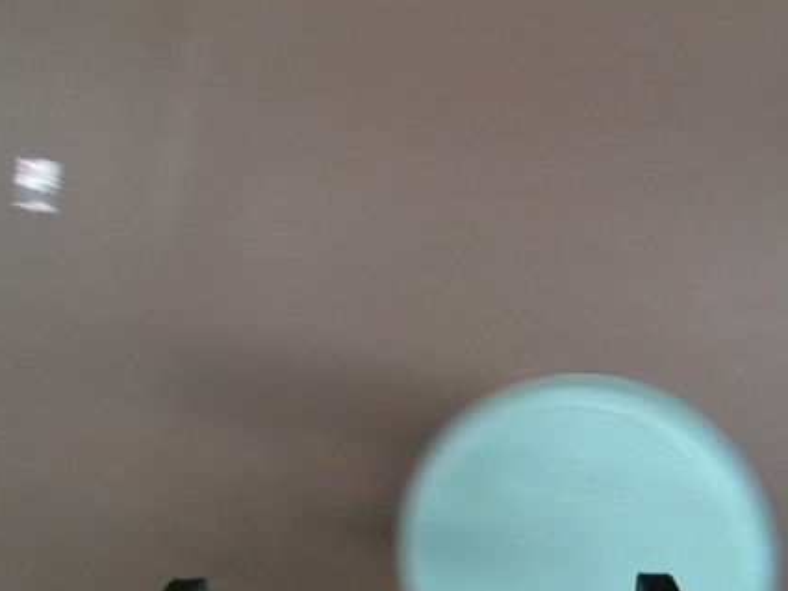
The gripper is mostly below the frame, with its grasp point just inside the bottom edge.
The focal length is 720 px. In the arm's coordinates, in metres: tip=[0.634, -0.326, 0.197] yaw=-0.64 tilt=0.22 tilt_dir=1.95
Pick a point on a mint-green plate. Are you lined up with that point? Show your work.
Mint-green plate: pixel (573, 484)
Going straight down, the gripper lands at: (523, 458)
Offset right in the image ≈ 0.024 m
Offset up in the image ≈ -0.012 m
Image right, in the arm's axes = (cos(yaw), sin(yaw)) = (cos(-0.64), sin(-0.64)) = (0.802, -0.597)
Image up, in the arm's axes = (-sin(yaw), cos(yaw)) = (0.597, 0.802)
Move = offset right · image right + offset up · image up = 0.024 · (0.802, -0.597) + (-0.012) · (0.597, 0.802) = (0.012, -0.024) m
New position = tip + move = (0.634, -0.326) + (0.012, -0.024) = (0.646, -0.350) m
Length of the move = √(0.012² + (-0.024)²) = 0.027 m
Lined up (within 0.02 m)? 0.027 ≥ 0.02, so no
